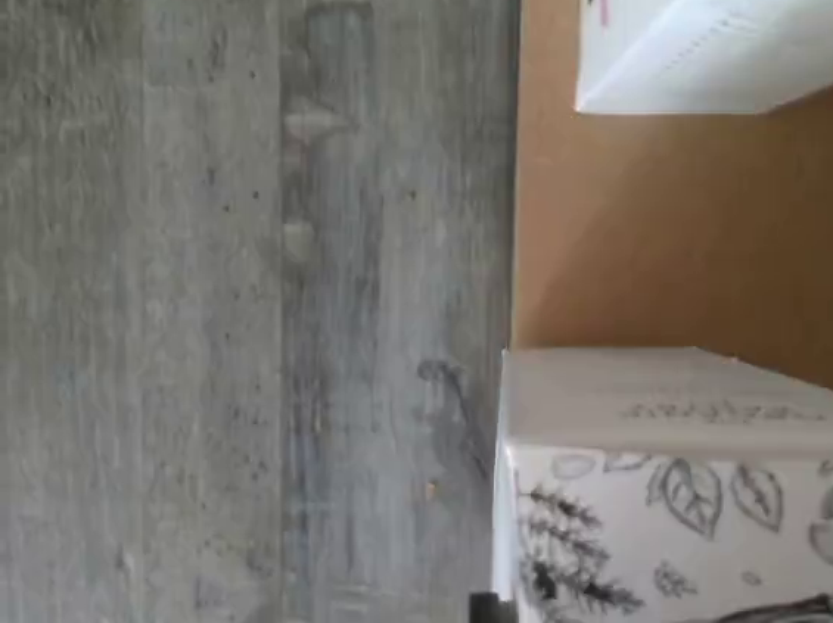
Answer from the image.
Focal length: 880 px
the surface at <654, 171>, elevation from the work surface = 0.00 meters.
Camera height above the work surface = 0.31 meters.
